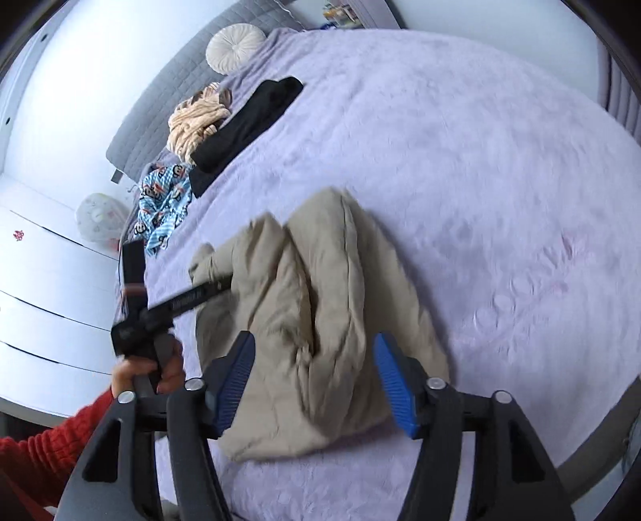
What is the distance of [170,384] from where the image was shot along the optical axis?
230 millimetres

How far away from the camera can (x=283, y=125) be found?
0.57m

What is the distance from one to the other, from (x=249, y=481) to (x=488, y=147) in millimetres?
590

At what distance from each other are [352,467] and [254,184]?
570 millimetres

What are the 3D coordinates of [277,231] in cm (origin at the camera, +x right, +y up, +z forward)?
(-3.8, 4.6, 25.8)

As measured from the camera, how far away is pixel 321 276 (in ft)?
0.73

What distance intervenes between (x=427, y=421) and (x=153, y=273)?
0.94 m

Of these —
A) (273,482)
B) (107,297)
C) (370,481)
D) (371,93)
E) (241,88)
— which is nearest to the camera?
(370,481)

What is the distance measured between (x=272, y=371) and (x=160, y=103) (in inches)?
72.31

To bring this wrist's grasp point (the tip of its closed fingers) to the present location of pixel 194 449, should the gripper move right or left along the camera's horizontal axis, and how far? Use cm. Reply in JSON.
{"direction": "left", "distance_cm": 3.4}

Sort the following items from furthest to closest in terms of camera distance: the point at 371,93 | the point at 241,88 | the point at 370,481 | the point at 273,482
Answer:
the point at 241,88 → the point at 371,93 → the point at 273,482 → the point at 370,481

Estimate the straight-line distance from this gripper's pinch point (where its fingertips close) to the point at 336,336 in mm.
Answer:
67

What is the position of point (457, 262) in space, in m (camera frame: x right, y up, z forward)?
(0.160, 0.013, 0.241)

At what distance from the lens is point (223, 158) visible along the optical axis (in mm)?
681

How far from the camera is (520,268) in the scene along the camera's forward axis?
0.20m

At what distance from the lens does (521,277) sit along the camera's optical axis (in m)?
0.19

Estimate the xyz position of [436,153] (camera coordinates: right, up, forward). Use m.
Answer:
(0.177, 0.174, 0.295)

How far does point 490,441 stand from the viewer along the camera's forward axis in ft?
0.17

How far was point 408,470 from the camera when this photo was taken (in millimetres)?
177

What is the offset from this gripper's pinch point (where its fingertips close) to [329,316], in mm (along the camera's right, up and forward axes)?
(12, 1, 77)

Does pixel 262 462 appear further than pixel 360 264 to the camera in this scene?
Yes

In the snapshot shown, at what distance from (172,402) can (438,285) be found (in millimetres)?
259

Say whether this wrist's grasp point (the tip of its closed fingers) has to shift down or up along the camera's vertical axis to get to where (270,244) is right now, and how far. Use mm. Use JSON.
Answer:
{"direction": "up", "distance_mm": 67}

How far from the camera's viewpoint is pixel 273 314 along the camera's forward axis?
0.735ft

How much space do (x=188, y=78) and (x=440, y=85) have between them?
1.58 m

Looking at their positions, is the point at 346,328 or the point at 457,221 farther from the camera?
the point at 457,221

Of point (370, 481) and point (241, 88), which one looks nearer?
point (370, 481)
